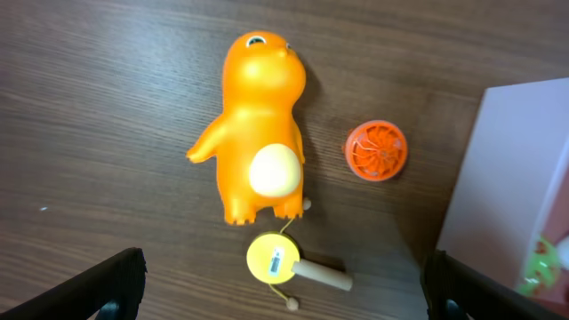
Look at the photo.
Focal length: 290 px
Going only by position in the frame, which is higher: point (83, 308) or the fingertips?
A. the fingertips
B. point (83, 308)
A
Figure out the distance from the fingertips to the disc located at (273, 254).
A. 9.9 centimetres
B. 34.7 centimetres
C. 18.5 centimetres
C
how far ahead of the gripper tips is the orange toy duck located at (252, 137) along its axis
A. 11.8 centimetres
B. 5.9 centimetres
A
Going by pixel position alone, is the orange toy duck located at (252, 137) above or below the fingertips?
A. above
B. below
A
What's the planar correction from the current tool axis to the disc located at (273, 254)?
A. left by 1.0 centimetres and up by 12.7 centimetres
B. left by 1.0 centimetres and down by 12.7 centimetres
B
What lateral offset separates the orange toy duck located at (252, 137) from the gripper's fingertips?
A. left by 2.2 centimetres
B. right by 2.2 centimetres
A
